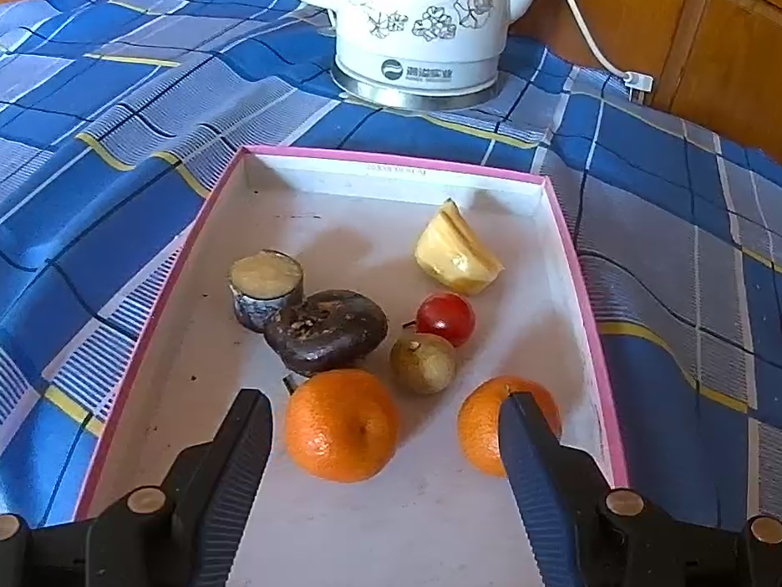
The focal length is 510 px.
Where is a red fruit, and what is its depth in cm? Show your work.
Pixel: (444, 314)
Opposite edges: (420, 305), (474, 328)
Apparent size = √((474 − 420)² + (328 − 305)²) = 59 px
Real size ≈ 2.6 cm
Depth = focal length × real size ÷ apparent size = 510 × 2.6 ÷ 59 = 22.5 cm
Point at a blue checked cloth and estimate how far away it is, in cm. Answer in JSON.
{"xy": [8, 197], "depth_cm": 27.3}
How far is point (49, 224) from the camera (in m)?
0.28
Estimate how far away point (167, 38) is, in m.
0.52
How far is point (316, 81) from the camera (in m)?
0.44
